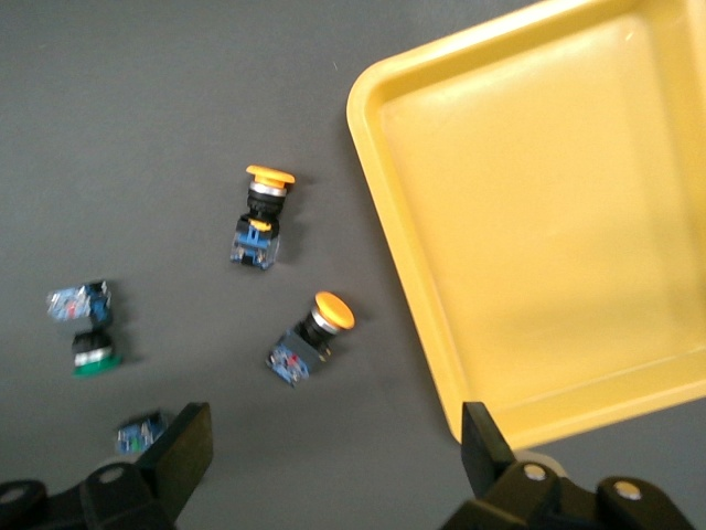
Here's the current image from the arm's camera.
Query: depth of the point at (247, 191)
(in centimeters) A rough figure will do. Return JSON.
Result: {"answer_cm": 36}
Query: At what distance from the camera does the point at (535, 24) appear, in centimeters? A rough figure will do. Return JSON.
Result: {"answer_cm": 30}
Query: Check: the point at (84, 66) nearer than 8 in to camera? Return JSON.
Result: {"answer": false}
